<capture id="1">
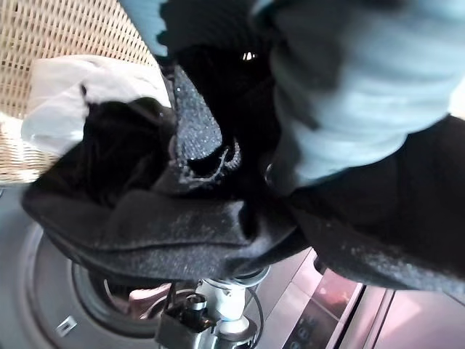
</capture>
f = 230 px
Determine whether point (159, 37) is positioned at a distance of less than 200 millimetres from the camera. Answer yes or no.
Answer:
yes
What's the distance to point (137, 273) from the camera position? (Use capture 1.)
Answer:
roughly 89 millimetres
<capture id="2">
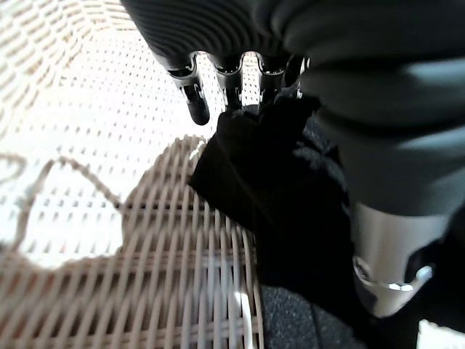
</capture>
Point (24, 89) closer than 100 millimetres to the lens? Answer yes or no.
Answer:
no
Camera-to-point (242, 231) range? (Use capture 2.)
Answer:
roughly 172 millimetres
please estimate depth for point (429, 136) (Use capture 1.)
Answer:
roughly 73 millimetres
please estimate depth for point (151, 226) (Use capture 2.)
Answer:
roughly 163 millimetres
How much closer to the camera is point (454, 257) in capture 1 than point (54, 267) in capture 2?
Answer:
63 millimetres
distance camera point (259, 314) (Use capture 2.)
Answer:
roughly 133 millimetres
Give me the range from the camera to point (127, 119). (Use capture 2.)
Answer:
roughly 210 millimetres
